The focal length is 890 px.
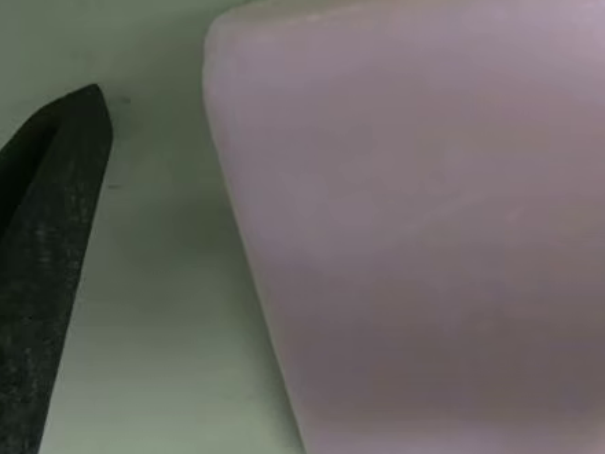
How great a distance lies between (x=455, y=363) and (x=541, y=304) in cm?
1.3

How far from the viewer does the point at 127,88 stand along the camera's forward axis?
12.7 centimetres

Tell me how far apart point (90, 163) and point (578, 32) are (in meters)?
0.07

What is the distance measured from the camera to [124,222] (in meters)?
0.14

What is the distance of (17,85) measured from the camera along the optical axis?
0.416 feet

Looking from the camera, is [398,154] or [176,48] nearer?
[398,154]

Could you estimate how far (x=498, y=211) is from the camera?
104 millimetres

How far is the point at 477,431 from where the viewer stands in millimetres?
117

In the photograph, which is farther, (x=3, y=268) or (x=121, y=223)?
(x=121, y=223)

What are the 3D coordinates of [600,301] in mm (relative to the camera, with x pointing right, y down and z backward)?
(37, 9, -109)

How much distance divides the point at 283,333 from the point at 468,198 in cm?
2.9

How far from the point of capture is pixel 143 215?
135 mm

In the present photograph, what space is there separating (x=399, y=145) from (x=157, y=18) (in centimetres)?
4.2

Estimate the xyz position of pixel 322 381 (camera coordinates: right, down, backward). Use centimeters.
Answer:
(0.3, 2.0, -11.5)

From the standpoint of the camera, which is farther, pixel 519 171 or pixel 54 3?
pixel 54 3

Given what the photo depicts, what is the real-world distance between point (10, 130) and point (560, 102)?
7.8cm

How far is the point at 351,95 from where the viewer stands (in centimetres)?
9.9

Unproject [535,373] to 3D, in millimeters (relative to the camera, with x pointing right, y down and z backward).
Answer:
(30, 19, -113)

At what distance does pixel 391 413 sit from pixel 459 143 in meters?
0.04

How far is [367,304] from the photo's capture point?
0.11m

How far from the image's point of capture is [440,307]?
0.359 ft
